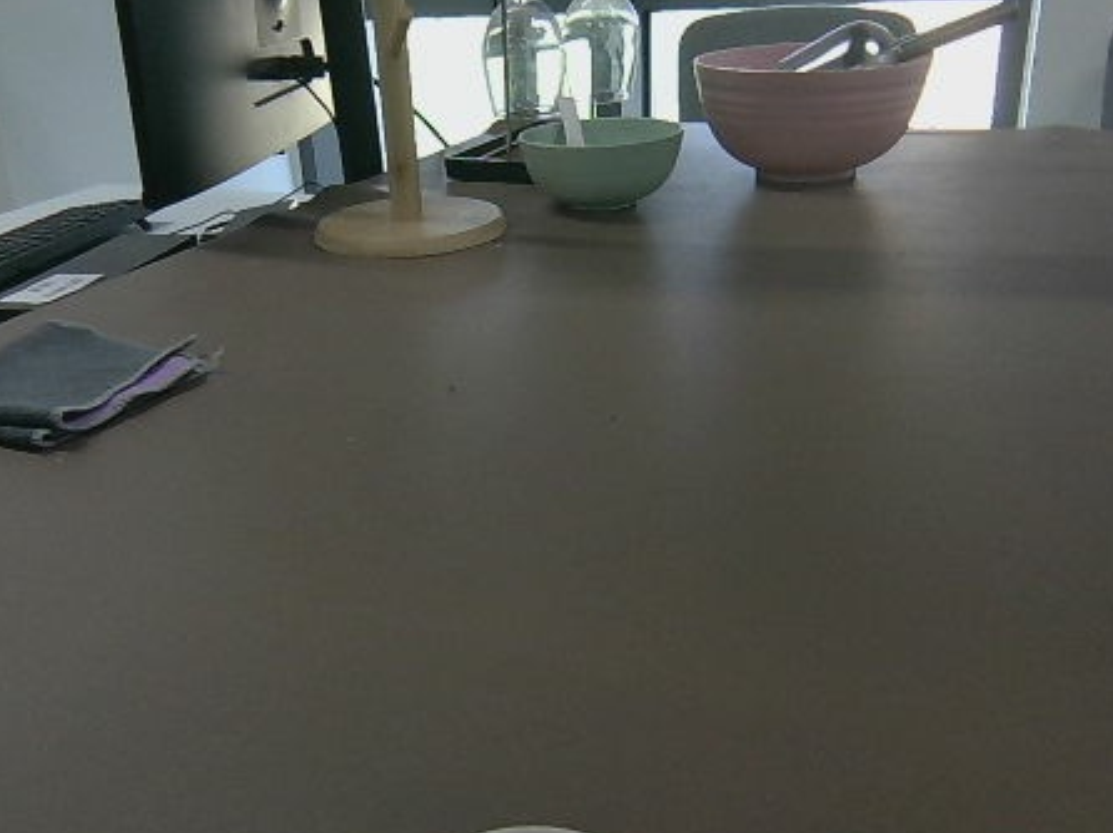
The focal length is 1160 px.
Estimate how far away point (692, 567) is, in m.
0.422
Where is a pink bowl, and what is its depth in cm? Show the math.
Location: (802, 128)
Endpoints: (705, 106), (907, 125)
Size in pixels = √((907 - 705)² + (125 - 106)²) = 203 px
True size ≈ 16.2 cm
Distance from the camera = focal length × true size / size in pixels = 1160 × 16.2 / 203 = 92.6 cm
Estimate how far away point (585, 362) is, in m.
0.622
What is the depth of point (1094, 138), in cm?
107.4
